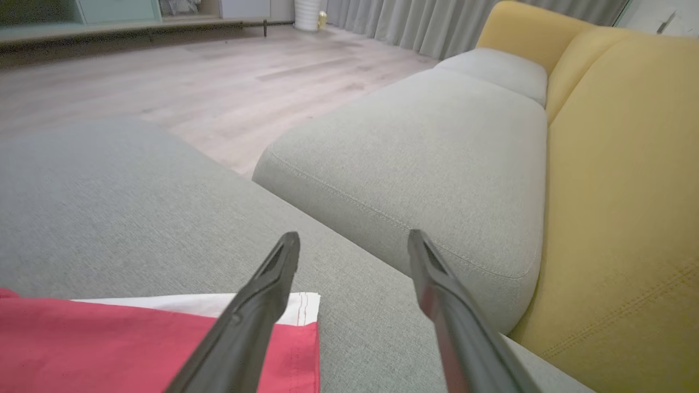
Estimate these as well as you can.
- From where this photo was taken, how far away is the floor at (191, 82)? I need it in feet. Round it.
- 5 feet
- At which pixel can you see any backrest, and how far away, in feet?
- (628, 191), 1 foot
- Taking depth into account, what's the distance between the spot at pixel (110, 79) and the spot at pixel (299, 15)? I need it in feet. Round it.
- 7 feet
